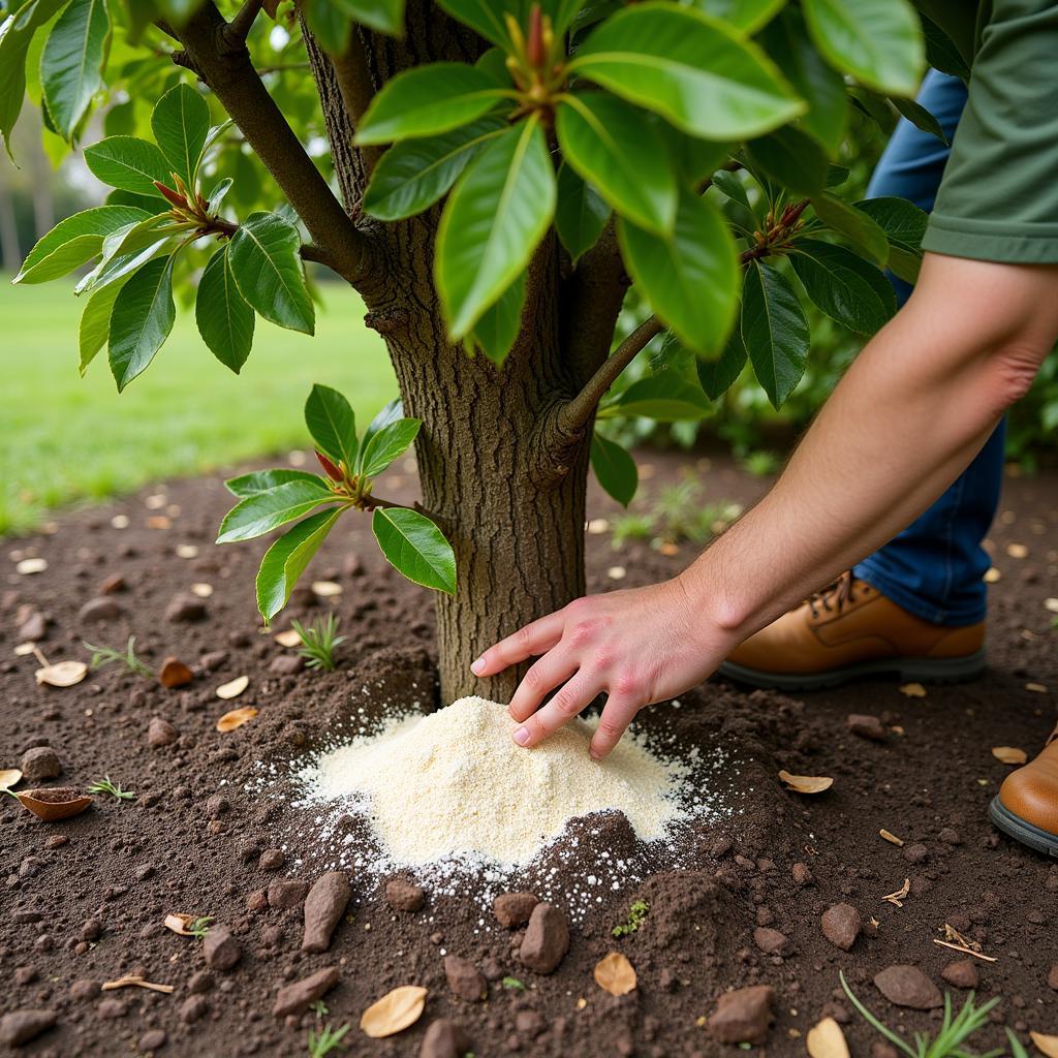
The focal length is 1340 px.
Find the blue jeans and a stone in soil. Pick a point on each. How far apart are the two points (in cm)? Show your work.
Blue jeans: pixel (972, 501), depth ≈ 132.1 cm
Stone in soil: pixel (324, 909), depth ≈ 95.0 cm
Offset across the image ≈ 65.3 cm
Depth offset = 132.1 - 95.0 = 37.1 cm
Distance = sqrt(offset across the image^2 + depth offset^2) = sqrt(65.3^2 + 37.1^2) = 75.1 cm
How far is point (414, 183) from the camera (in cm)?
80.6
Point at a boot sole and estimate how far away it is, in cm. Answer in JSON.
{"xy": [861, 672], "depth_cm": 133.8}
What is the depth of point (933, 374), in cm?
86.9
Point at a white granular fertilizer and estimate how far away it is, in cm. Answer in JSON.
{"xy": [488, 786], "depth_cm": 102.2}
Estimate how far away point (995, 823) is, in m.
1.079
